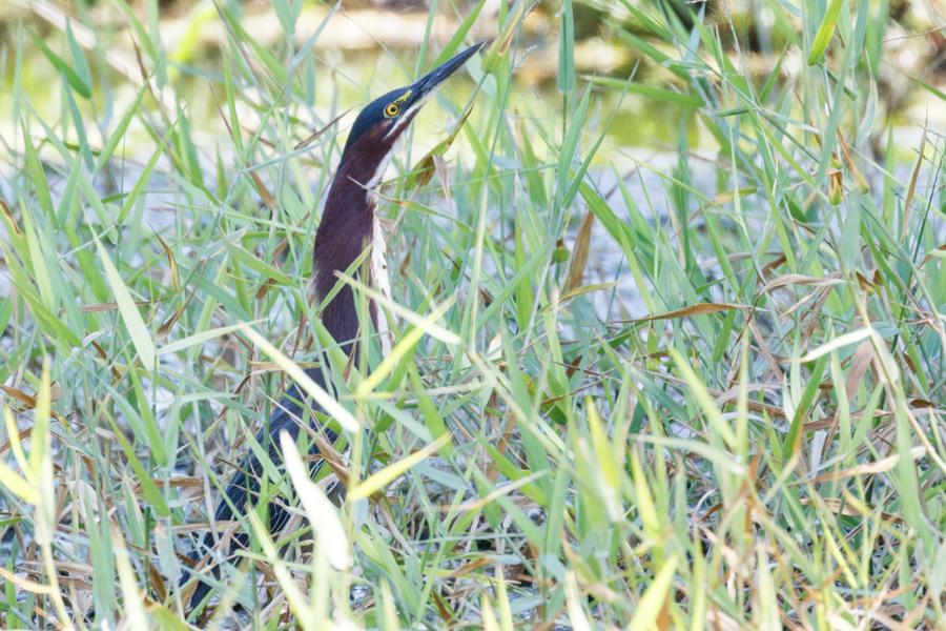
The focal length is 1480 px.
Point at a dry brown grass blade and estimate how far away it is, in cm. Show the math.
Pixel: (685, 312)
Edge pixels: (615, 321), (738, 307)
Span in the image = sqrt((738 - 615)**2 + (321 - 307)**2) = 124 px
Actual span ~ 8.5 cm
Distance = focal length * actual span / span in the image = 1480 * 8.5 / 124 = 101.5 cm
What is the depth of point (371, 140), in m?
1.282
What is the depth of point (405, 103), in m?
1.280
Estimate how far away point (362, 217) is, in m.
1.275
